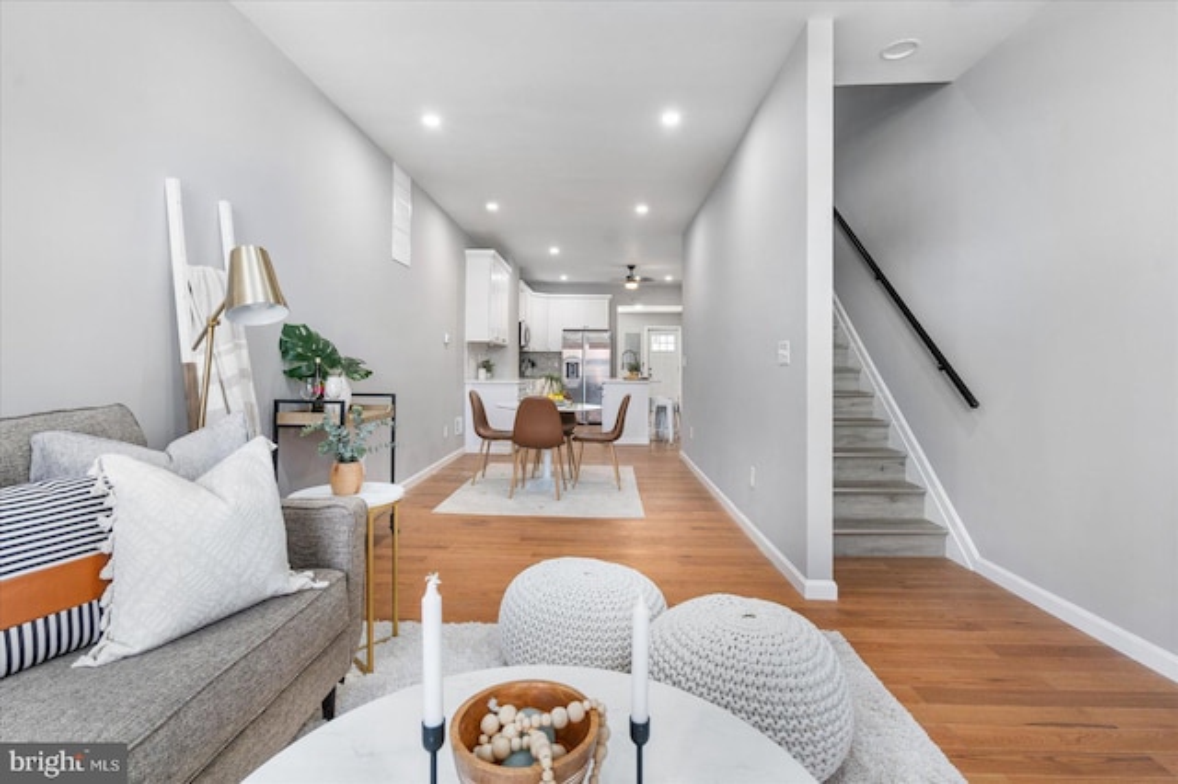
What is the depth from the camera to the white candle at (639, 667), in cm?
63.6
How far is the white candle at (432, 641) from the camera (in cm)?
57.9
